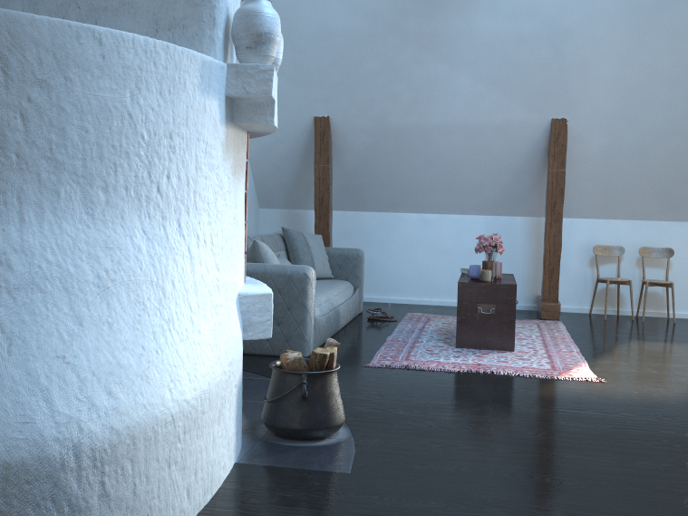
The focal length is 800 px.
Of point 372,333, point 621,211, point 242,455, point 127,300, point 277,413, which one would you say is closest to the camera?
point 127,300

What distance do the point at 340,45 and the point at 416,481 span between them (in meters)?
4.89

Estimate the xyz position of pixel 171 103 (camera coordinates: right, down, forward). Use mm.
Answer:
(-602, -538, 2785)

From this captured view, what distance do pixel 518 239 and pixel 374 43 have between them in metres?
2.56

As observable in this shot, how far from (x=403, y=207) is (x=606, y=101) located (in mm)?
2284

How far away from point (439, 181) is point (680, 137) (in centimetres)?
225

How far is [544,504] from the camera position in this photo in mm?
2908

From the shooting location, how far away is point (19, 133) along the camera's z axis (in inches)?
92.7

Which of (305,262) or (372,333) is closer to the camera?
(372,333)

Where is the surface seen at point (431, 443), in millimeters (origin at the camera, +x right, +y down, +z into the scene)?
(388, 820, 3588)

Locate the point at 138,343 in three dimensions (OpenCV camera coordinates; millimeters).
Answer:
(-630, 260, 2465)

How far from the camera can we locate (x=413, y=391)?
4.57 m

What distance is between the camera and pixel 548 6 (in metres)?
6.57

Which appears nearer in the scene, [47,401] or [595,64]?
[47,401]

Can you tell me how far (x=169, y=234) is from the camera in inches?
109

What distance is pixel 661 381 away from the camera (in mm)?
5037

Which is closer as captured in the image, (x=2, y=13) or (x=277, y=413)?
(x=2, y=13)

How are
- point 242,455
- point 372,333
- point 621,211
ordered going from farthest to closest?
point 621,211 → point 372,333 → point 242,455

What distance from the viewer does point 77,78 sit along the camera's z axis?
2464 millimetres

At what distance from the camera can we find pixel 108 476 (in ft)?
7.27

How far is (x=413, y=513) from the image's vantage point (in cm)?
279

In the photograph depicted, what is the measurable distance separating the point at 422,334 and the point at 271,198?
2.76m

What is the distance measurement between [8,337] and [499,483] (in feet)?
6.18
